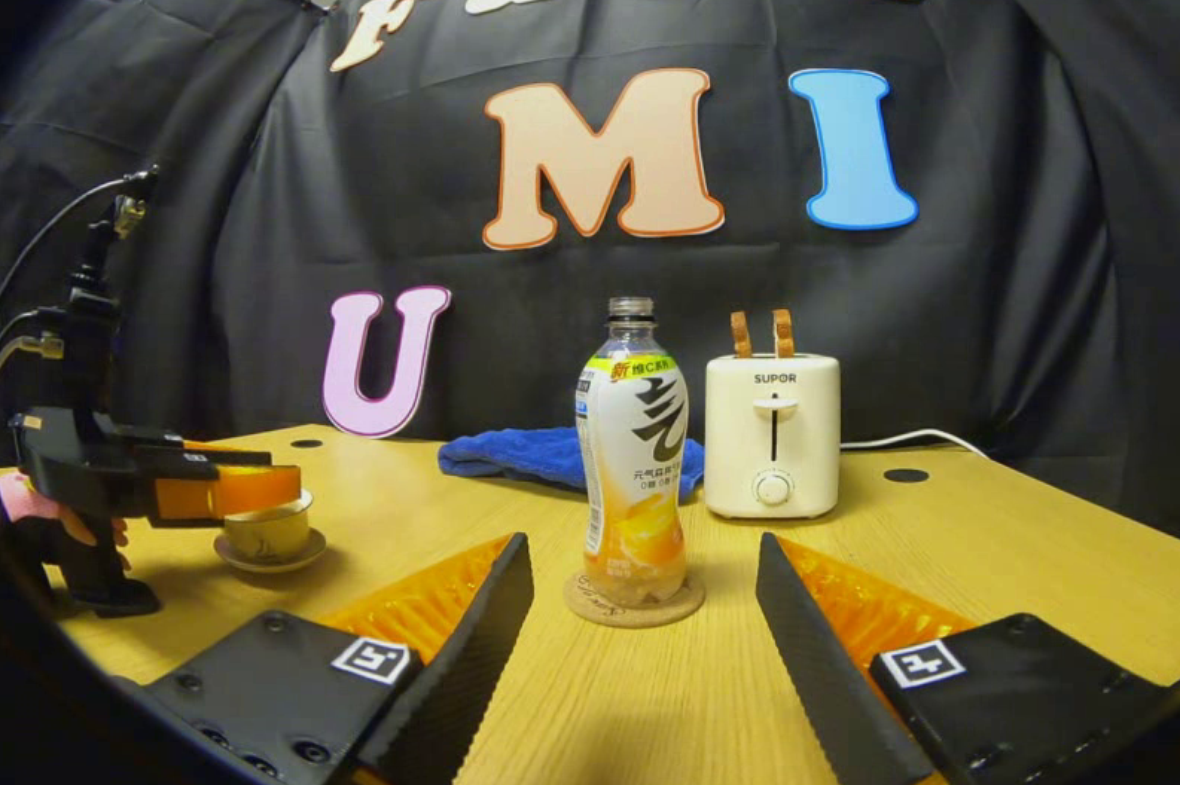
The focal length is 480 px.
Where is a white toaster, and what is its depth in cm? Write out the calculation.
Pixel: (773, 397)
Opposite edges: (704, 435), (839, 435)
Span in the image = 839 - 704 = 135 px
True span: about 12.6 cm
Depth = focal length * true span / span in the image = 480 * 12.6 / 135 = 44.8 cm
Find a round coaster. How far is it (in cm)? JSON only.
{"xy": [588, 602], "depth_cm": 26.6}
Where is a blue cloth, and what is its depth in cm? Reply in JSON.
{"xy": [521, 454], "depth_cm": 53.6}
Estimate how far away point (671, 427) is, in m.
0.26
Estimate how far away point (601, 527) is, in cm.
26.3
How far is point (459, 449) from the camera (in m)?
0.56
